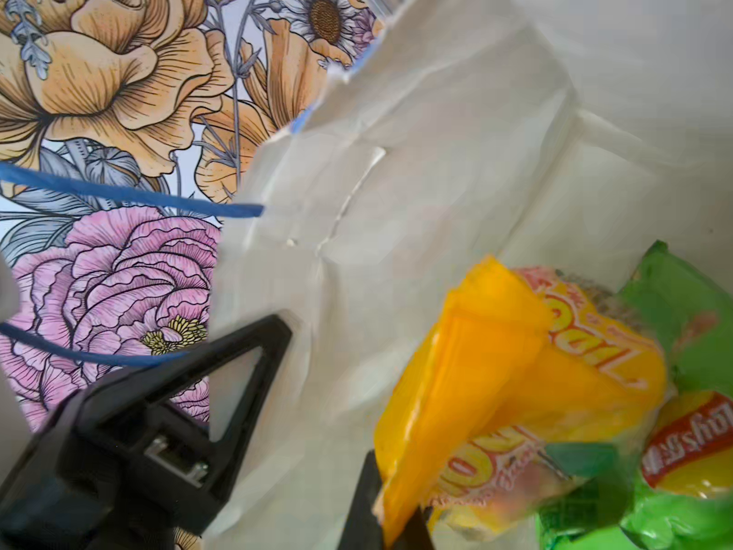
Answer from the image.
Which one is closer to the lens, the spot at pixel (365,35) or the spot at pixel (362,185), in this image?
The closer one is the spot at pixel (362,185).
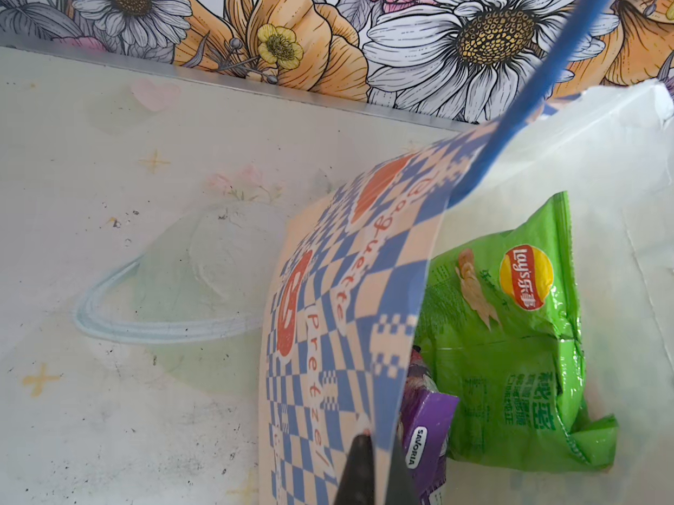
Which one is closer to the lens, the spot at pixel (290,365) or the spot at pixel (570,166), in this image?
The closer one is the spot at pixel (290,365).
